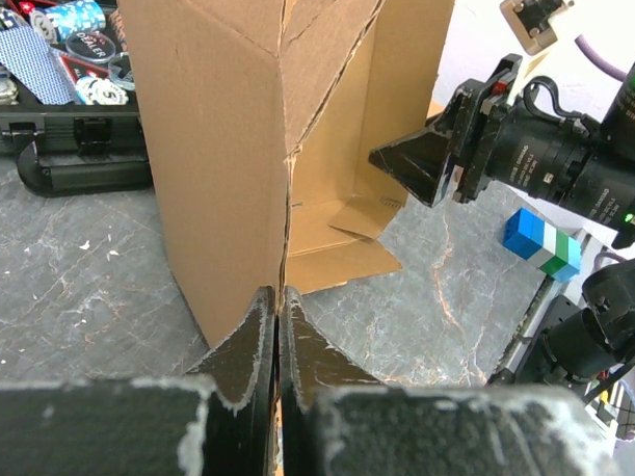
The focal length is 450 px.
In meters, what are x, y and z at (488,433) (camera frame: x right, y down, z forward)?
(0.012, 0.013, 0.031)

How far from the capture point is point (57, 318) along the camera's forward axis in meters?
0.337

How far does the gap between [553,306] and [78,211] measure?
0.567m

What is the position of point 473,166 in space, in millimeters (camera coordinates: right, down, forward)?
(115, -53, 342)

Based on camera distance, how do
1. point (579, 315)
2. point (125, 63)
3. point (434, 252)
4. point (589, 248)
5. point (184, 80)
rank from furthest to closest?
point (589, 248)
point (434, 252)
point (579, 315)
point (125, 63)
point (184, 80)

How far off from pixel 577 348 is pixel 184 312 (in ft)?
1.345

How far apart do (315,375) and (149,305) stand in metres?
0.333

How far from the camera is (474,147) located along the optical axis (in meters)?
0.338

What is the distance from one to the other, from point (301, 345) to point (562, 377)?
0.511 metres

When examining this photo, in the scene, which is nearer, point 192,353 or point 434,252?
point 192,353

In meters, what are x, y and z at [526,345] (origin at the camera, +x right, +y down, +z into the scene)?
(0.239, 0.124, 0.532)

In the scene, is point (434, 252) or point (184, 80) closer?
point (184, 80)

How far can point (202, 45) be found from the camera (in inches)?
6.31

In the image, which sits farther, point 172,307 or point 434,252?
point 434,252

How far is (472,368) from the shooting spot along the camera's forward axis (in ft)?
1.567

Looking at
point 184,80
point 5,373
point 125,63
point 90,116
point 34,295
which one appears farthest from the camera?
point 125,63

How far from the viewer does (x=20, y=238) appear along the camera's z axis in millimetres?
365

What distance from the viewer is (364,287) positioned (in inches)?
19.28

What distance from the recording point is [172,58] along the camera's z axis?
19.2 cm

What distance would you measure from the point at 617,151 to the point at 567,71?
0.458 metres

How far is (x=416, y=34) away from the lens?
0.375 m

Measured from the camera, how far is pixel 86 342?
13.21 inches

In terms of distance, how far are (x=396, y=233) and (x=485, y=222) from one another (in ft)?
0.566
